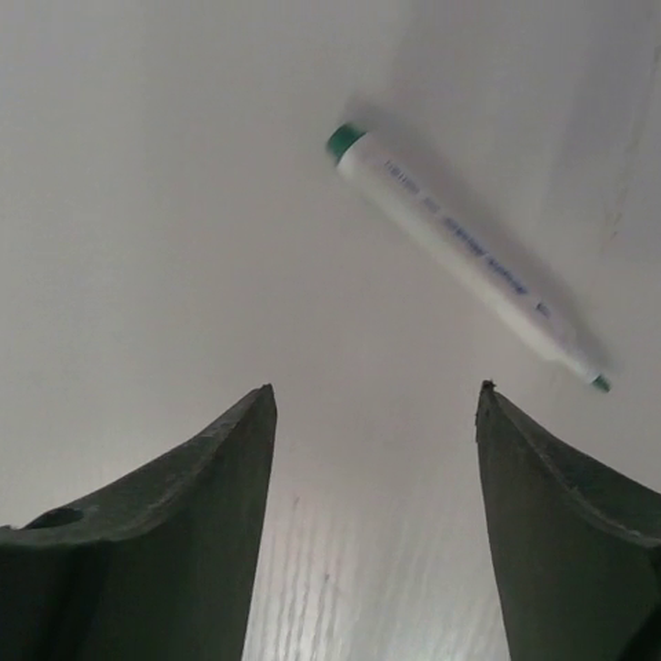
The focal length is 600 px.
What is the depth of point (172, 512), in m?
0.07
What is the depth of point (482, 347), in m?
0.19
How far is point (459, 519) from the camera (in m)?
0.21
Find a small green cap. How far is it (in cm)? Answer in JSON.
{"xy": [346, 137], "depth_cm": 17.5}
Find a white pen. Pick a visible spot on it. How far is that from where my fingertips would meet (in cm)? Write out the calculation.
Where the fingertips would meet: pixel (375, 398), depth ~ 14.9 cm
White pen: pixel (371, 165), depth ~ 17.6 cm
Forward = object depth - fingertip depth = 17.6 - 14.9 = 2.7 cm
Right of the fingertips ~ -0.2 cm
Down from the fingertips ~ -6.6 cm
Straight-line distance = sqrt(forward**2 + right**2 + down**2) = sqrt(2.7**2 + (-0.2)**2 + (-6.6)**2) = 7.1 cm
